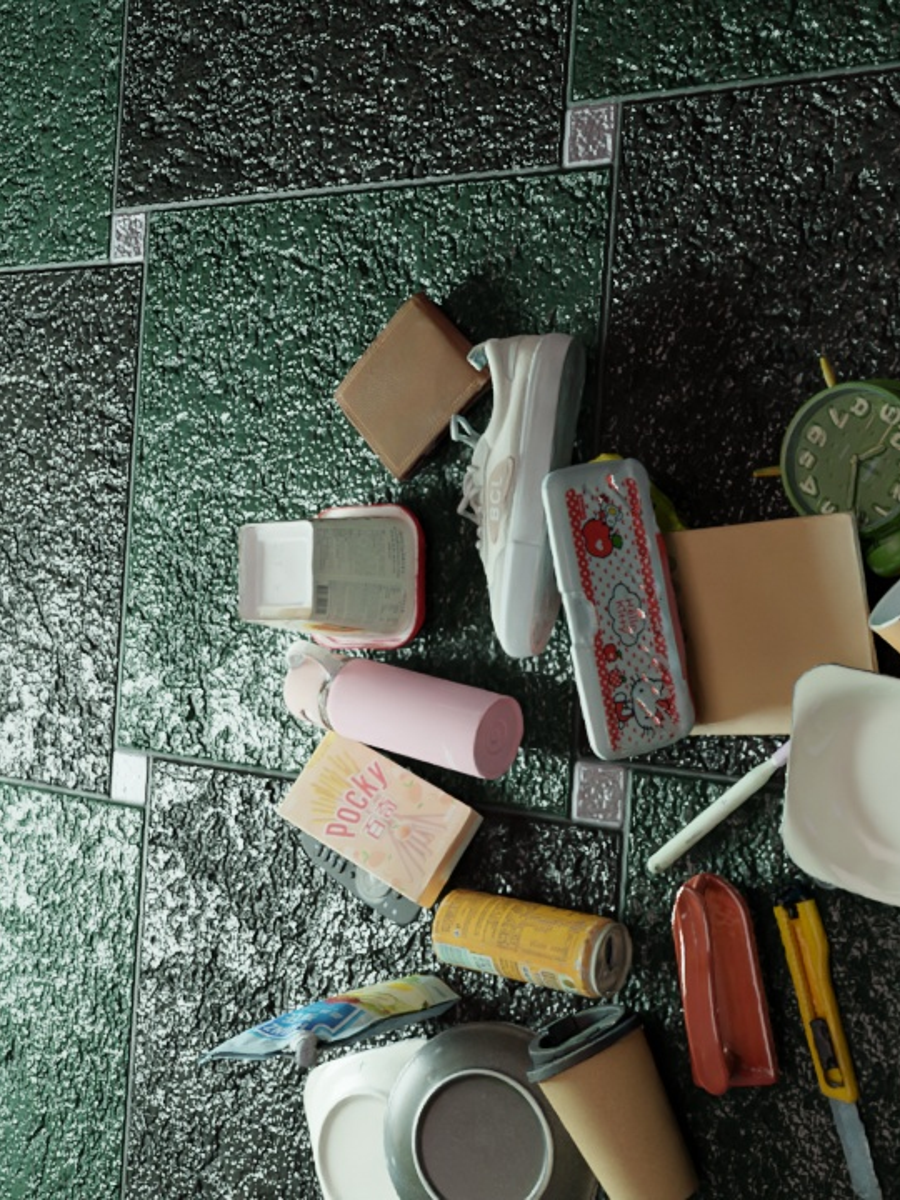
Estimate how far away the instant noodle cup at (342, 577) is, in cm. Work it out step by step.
Edge pixels: (238, 577), (424, 577)
Physical size parallel to the image plane ≈ 14.7 cm
Size in pixels = 424 − 238 = 186 px
Focal length ≈ 1530 px
Depth = focal length × physical size / size in pixels = 1530 × 14.7 / 186 = 120.9 cm
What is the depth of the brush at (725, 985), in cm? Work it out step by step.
Edge pixels: (704, 872), (737, 1087)
Physical size parallel to the image plane ≈ 15.0 cm
Size in pixels = √((737 − 704)² + (1087 − 872)²) = 218 px
Depth = focal length × physical size / size in pixels = 1530 × 15.0 / 218 = 105.3 cm
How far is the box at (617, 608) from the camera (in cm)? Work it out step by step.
Edge pixels: (591, 462), (648, 753)
Physical size parallel to the image plane ≈ 20.5 cm
Size in pixels = √((648 − 591)² + (753 − 462)²) = 297 px
Depth = focal length × physical size / size in pixels = 1530 × 20.5 / 297 = 105.6 cm
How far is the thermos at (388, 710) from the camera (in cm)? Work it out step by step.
Edge pixels: (284, 679), (521, 742)
Physical size parallel to the image plane ≈ 19.2 cm
Size in pixels = √((521 − 284)² + (742 − 679)²) = 245 px
Depth = focal length × physical size / size in pixels = 1530 × 19.2 / 245 = 119.9 cm
